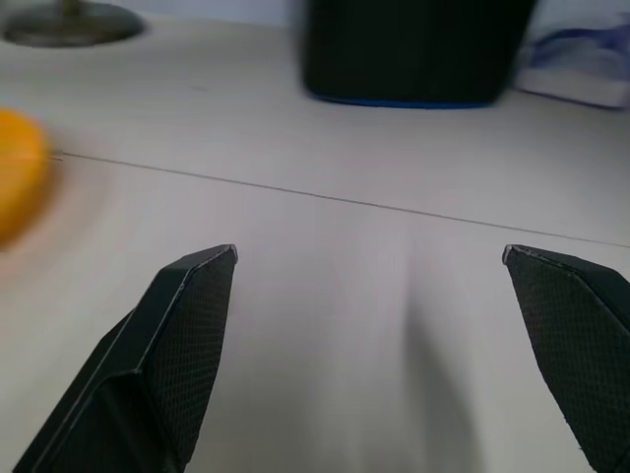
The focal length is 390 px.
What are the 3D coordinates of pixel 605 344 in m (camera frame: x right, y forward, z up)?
(0.050, 0.065, -0.018)

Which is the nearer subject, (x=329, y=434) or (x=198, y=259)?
(x=198, y=259)

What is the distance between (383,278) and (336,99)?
0.212m

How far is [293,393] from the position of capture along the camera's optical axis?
0.129 m

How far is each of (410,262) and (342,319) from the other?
5.2 cm

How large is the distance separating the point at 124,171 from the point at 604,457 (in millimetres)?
248

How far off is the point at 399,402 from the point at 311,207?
118 mm

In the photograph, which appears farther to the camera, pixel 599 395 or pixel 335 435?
pixel 335 435

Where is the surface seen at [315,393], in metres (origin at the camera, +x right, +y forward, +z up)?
(0.002, 0.131, -0.053)

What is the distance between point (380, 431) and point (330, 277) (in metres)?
0.069

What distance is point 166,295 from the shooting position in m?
0.069

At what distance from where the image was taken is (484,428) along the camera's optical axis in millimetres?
126

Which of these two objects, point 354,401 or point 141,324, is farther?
point 354,401

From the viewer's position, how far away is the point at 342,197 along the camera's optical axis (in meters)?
0.228

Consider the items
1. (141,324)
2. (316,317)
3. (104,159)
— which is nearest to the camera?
(141,324)

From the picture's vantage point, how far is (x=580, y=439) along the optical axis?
7.1 centimetres

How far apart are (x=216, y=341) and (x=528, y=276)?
0.074 m

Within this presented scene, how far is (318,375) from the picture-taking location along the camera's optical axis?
0.136 metres

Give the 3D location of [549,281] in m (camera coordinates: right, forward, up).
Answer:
(0.051, 0.082, -0.010)

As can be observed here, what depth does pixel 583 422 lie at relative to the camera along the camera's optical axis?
0.070m

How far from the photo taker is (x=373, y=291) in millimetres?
171

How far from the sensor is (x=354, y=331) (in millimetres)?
153

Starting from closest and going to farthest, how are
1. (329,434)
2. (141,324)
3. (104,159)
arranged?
1. (141,324)
2. (329,434)
3. (104,159)
